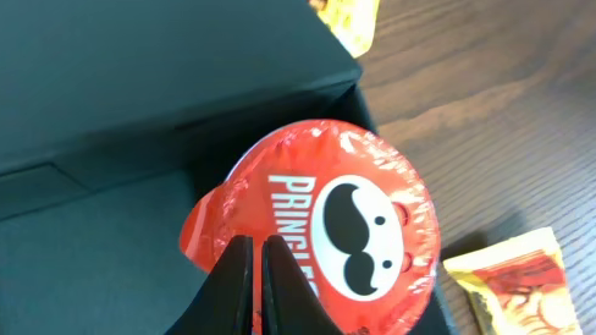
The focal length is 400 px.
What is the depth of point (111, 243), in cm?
19.5
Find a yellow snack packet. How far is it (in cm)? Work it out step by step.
Pixel: (509, 274)
Endpoints: (474, 309), (565, 279)
Size in pixels = √((565 - 474)² + (309 - 279)²) = 96 px
True size ≈ 5.1 cm
Depth = focal length · true size / size in pixels = 400 · 5.1 / 96 = 21.2 cm
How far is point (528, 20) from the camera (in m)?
0.295
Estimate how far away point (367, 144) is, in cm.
12.2
